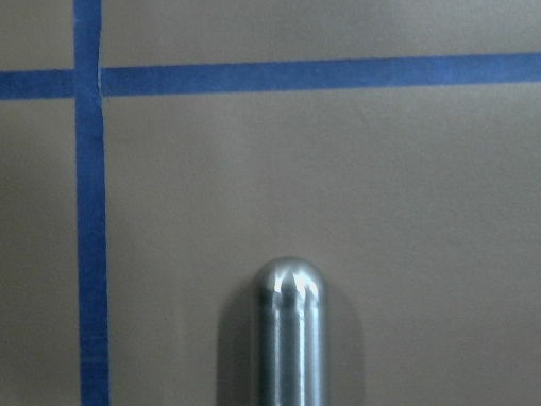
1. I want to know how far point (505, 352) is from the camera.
~6.3 inches.
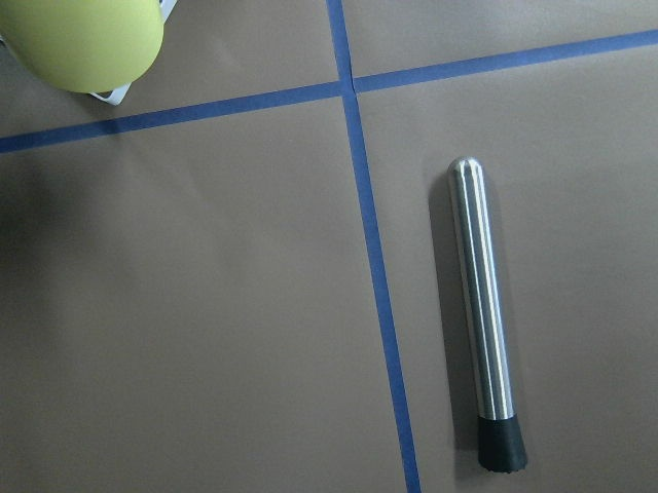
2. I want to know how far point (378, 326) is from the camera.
~12.9 inches.
